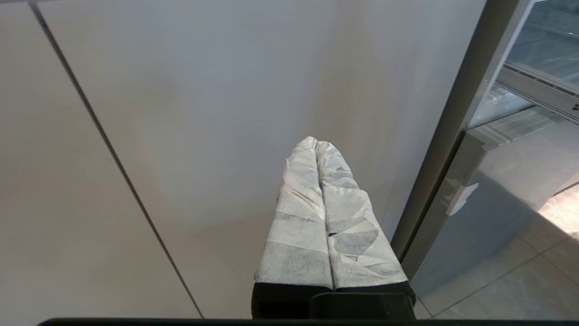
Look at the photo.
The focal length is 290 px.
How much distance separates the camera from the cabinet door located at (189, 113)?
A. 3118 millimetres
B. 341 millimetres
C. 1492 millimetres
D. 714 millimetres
B
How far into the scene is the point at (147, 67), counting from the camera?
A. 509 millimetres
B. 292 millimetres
B
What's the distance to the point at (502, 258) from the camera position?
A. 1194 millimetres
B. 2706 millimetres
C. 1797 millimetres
A
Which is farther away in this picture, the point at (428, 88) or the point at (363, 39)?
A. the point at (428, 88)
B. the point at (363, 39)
A
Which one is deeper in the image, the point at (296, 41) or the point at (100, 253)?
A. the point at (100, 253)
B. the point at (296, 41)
A
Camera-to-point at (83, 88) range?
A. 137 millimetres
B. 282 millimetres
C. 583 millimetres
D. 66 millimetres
B
